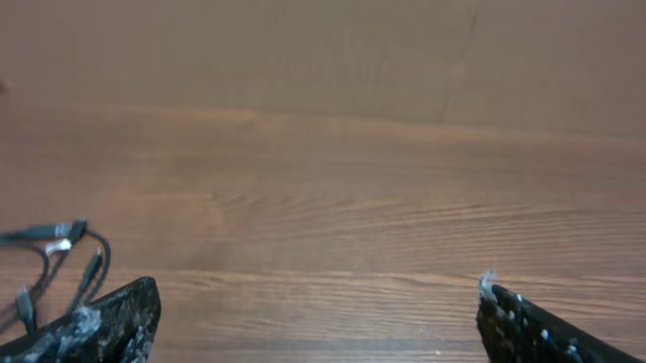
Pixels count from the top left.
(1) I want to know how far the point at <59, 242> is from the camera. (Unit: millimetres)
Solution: 338mm
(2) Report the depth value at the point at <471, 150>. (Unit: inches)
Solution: 23.0in
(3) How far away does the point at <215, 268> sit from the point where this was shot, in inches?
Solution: 13.2in
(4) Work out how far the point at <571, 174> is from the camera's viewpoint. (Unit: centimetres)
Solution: 54.8cm
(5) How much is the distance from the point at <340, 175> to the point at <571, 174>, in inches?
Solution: 15.7in
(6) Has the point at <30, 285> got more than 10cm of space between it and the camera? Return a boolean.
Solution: true
